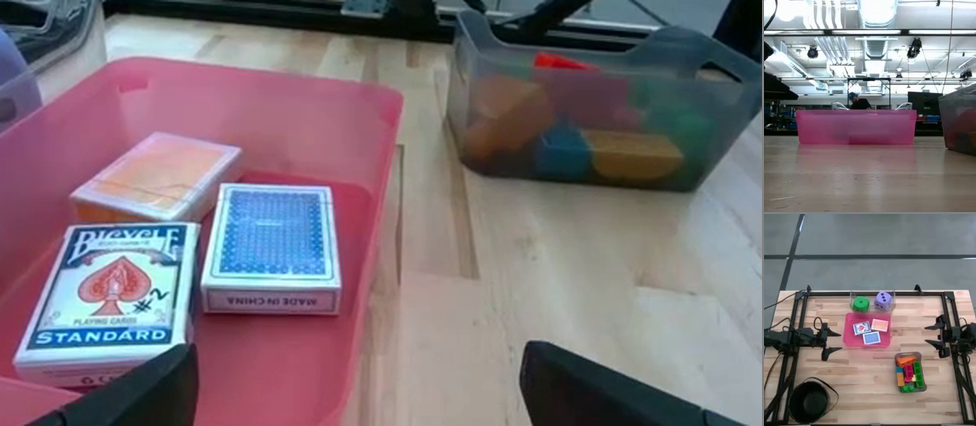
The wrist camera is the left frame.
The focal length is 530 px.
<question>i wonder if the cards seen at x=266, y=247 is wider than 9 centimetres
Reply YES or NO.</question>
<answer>NO</answer>
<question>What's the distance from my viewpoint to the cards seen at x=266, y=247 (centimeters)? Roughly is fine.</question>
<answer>27 centimetres</answer>
